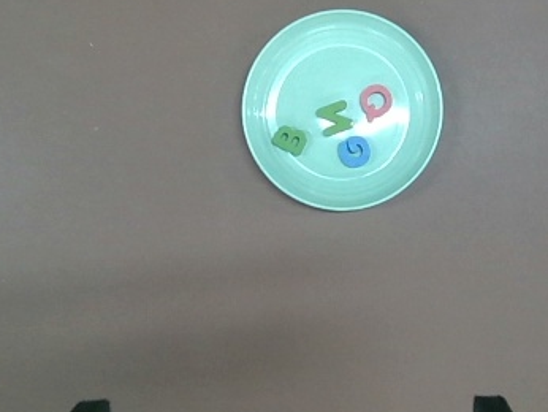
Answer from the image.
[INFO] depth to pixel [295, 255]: 63.3cm
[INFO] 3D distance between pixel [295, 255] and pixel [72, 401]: 28.0cm
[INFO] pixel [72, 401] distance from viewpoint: 66.8cm
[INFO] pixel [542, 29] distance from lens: 59.4cm
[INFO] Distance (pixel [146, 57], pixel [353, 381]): 39.6cm
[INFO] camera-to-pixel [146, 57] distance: 64.4cm
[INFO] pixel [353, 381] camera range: 63.1cm
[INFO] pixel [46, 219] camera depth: 66.3cm
